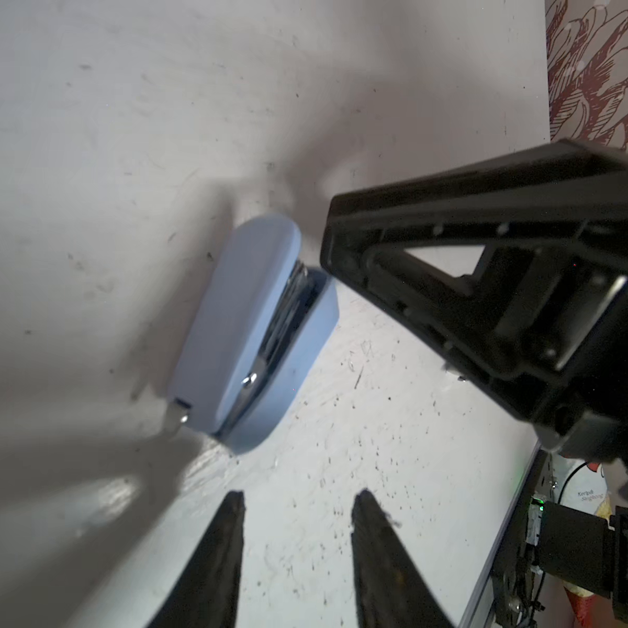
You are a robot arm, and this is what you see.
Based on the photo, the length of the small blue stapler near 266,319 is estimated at 5 centimeters.
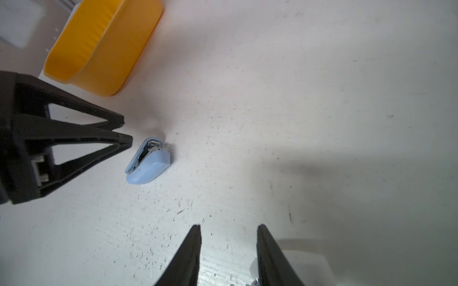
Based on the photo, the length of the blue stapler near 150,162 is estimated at 6 centimeters.
